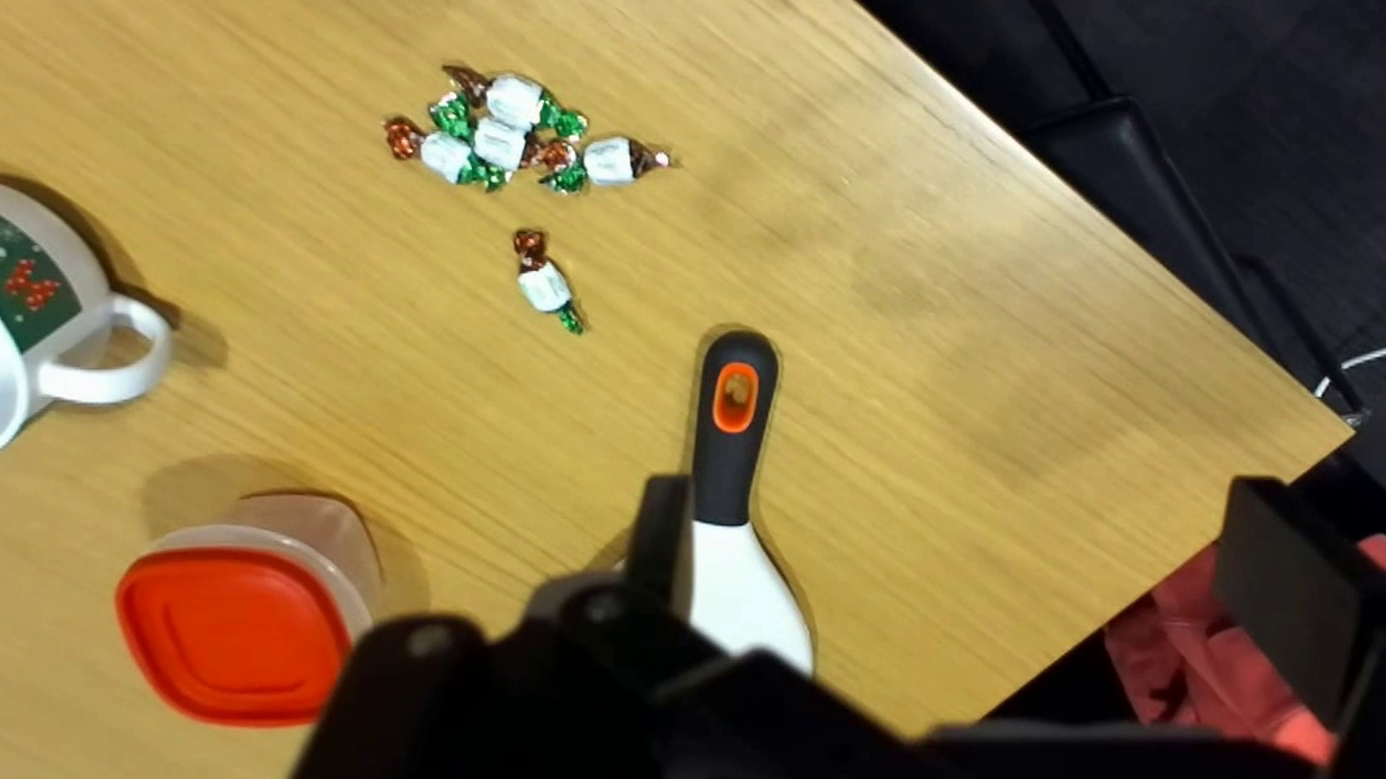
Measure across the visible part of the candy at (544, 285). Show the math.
Actual span ≈ 5.5 cm
Edges: (518, 230), (564, 328)
Apparent span = √((564 - 518)² + (328 - 230)²) = 108 px
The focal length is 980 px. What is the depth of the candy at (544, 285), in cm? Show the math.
Distance = focal length · actual span / apparent span = 980 · 5.5 / 108 = 49.9 cm
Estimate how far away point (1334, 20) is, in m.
1.130
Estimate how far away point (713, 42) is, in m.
0.421
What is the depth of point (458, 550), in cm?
57.6
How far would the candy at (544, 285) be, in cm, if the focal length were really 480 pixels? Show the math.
Distance = focal length · actual span / apparent span = 480 · 5.5 / 108 = 24.4 cm
